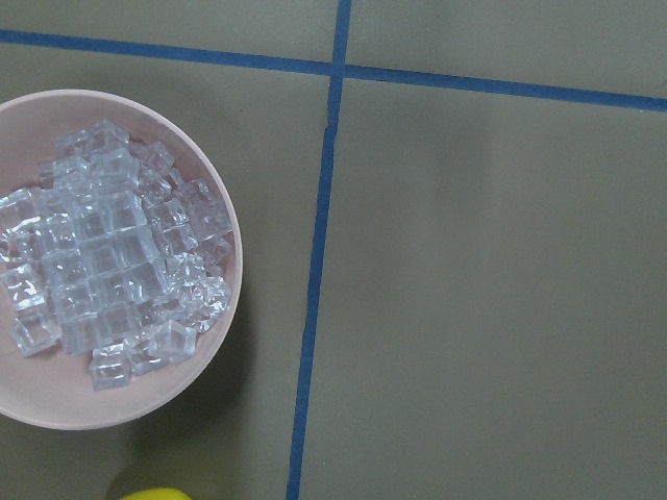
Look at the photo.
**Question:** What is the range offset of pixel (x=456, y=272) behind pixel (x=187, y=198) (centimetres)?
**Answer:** 5.2

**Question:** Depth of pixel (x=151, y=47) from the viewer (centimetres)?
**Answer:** 37.6

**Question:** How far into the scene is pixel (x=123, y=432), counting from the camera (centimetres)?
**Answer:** 38.6

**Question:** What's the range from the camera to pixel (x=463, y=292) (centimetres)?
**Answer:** 38.4

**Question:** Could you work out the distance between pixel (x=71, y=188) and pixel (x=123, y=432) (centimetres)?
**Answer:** 20.0

